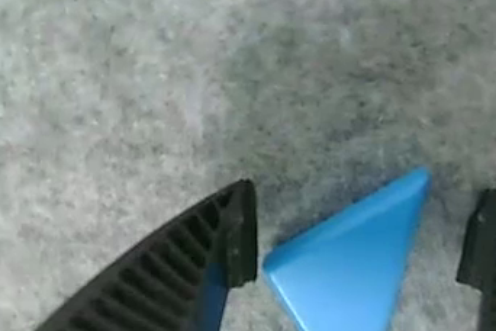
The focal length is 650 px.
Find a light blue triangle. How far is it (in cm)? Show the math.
Position in the image: (353, 282)
Opposite edges: (264, 260), (396, 296)
Apparent span = sqrt((396 - 264)^2 + (296 - 260)^2) = 137 px
Physical span ≈ 2.4 cm
Distance from the camera = focal length * physical span / apparent span = 650 * 2.4 / 137 = 11.4 cm
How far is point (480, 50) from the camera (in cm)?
11.6
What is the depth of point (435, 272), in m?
0.123
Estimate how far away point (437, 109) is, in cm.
11.8
